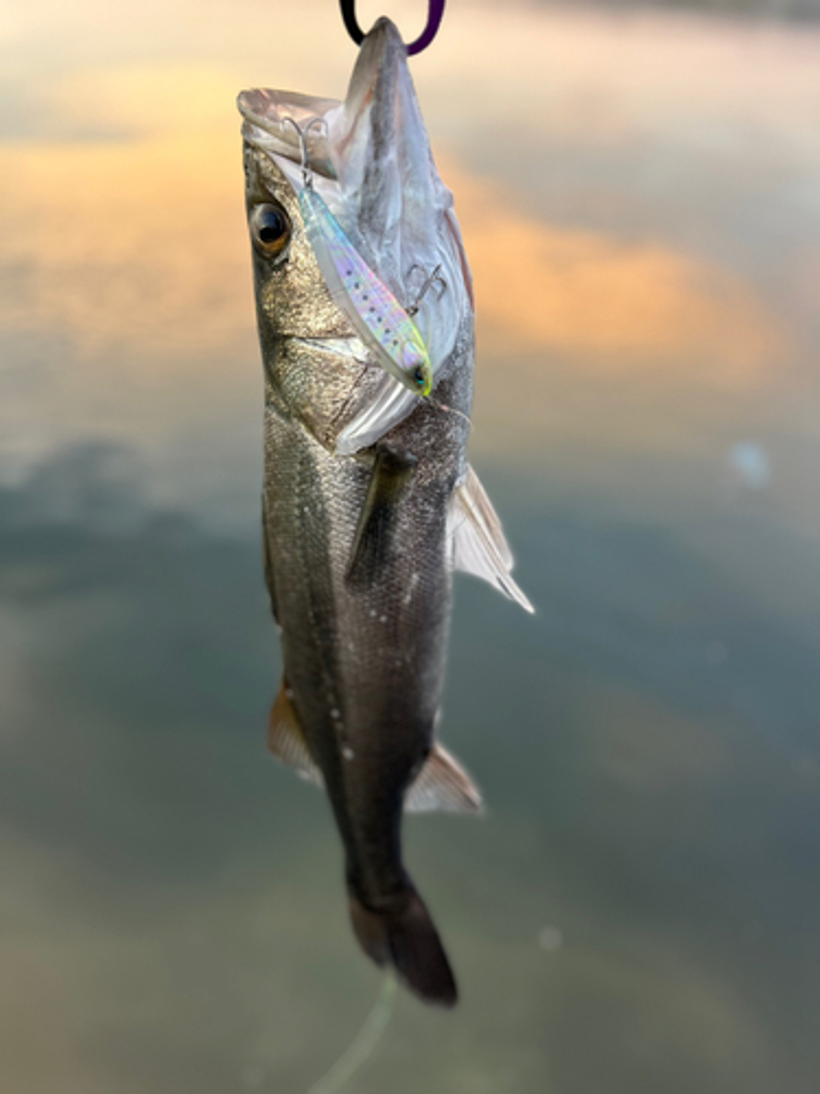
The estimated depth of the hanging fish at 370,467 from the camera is 38.0 cm.
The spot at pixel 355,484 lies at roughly 38.3 cm from the camera.
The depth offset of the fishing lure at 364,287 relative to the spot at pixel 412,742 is -12.1 cm.
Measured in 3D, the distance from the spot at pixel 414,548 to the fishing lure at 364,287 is 10.9 cm.
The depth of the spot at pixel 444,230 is 35.2 cm.
